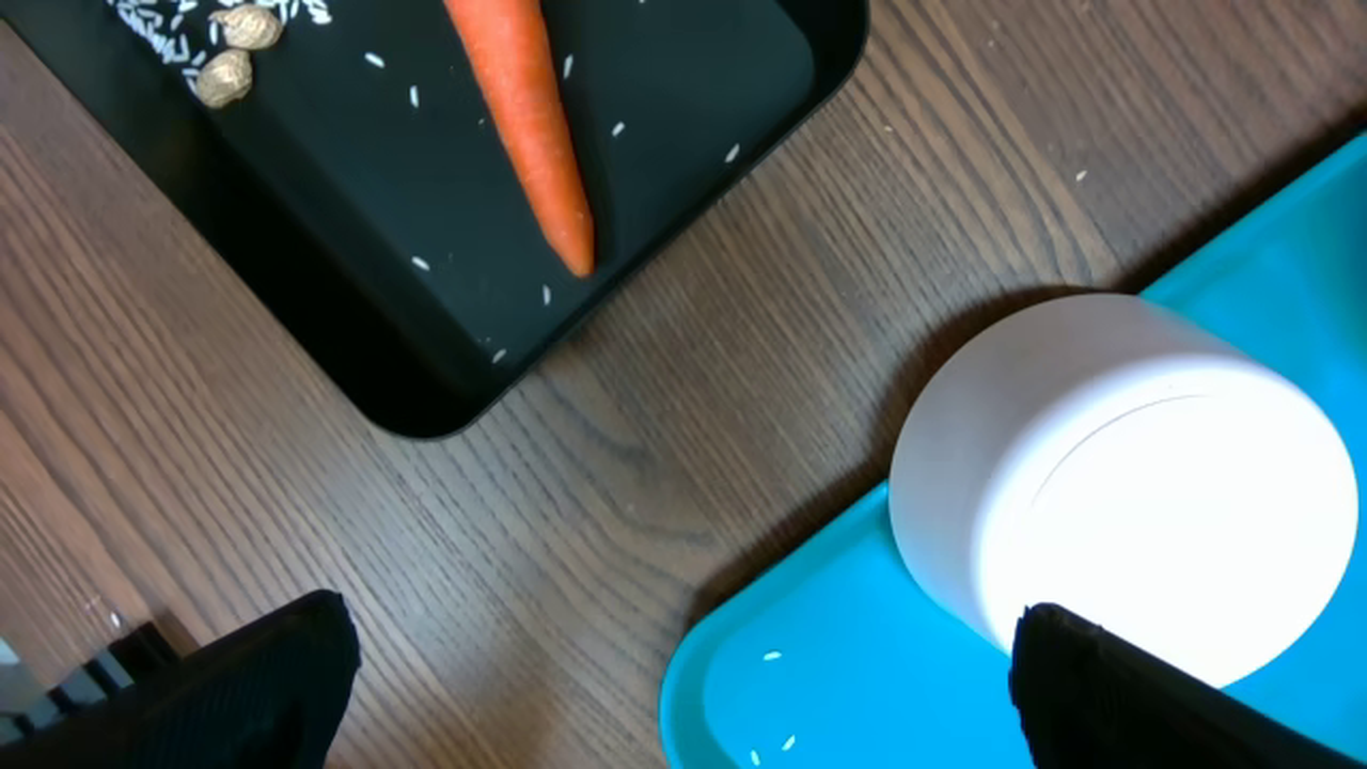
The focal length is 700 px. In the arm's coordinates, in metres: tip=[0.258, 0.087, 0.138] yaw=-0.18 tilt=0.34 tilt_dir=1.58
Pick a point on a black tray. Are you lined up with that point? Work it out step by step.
Black tray: at (334, 182)
Going straight down, the gripper lands at: (713, 433)
Error right in the image ≈ -0.130 m
Error up in the image ≈ 0.085 m
Image right, in the arm's axes = (cos(yaw), sin(yaw)) = (cos(-0.18), sin(-0.18)) = (0.984, -0.179)
Image up, in the arm's axes = (-sin(yaw), cos(yaw)) = (0.179, 0.984)
Move = error right × image right + error up × image up = -0.130 × (0.984, -0.179) + 0.085 × (0.179, 0.984) = (-0.113, 0.107) m
Target = tip + move = (0.258, 0.087) + (-0.113, 0.107) = (0.145, 0.194) m
Length of the move = √((-0.113)² + 0.107²) = 0.156 m
Lined up (within 0.02 m)? 0.156 ≥ 0.02, so no
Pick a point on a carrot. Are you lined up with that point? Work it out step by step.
Carrot: at (515, 65)
Going straight down, the gripper lands at: (713, 433)
Error right in the image ≈ -0.058 m
Error up in the image ≈ 0.114 m
Image right, in the arm's axes = (cos(yaw), sin(yaw)) = (cos(-0.18), sin(-0.18)) = (0.984, -0.179)
Image up, in the arm's axes = (-sin(yaw), cos(yaw)) = (0.179, 0.984)
Move = error right × image right + error up × image up = -0.058 × (0.984, -0.179) + 0.114 × (0.179, 0.984) = (-0.037, 0.123) m
Target = tip + move = (0.258, 0.087) + (-0.037, 0.123) = (0.221, 0.210) m
Length of the move = √((-0.037)² + 0.123²) = 0.128 m
Lined up (within 0.02 m)? 0.128 ≥ 0.02, so no
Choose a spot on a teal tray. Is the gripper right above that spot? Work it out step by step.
Teal tray: at (827, 673)
Going straight down, the gripper lands at: (713, 433)
Error right in the image ≈ 0.042 m
Error up in the image ≈ -0.086 m
Image right, in the arm's axes = (cos(yaw), sin(yaw)) = (cos(-0.18), sin(-0.18)) = (0.984, -0.179)
Image up, in the arm's axes = (-sin(yaw), cos(yaw)) = (0.179, 0.984)
Move = error right × image right + error up × image up = 0.042 × (0.984, -0.179) + (-0.086) × (0.179, 0.984) = (0.026, -0.092) m
Target = tip + move = (0.258, 0.087) + (0.026, -0.092) = (0.284, -0.005) m
Length of the move = √(0.026² + (-0.092)²) = 0.096 m
Lined up (within 0.02 m)? 0.096 ≥ 0.02, so no
